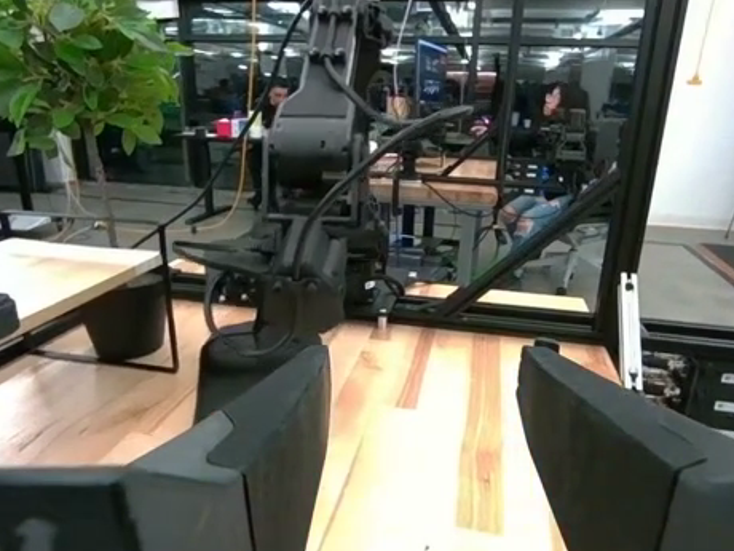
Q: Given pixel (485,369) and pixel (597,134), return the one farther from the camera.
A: pixel (597,134)
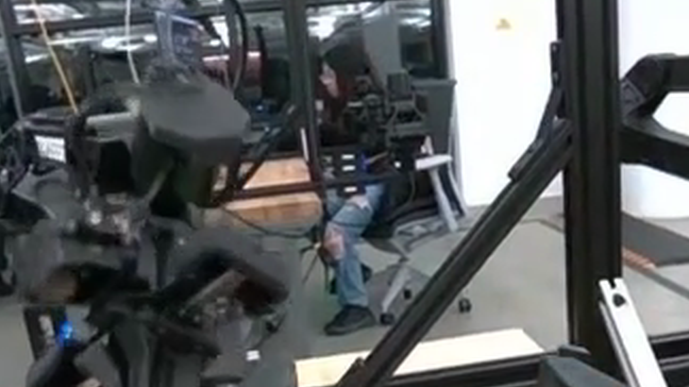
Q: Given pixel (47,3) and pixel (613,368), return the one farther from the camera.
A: pixel (47,3)
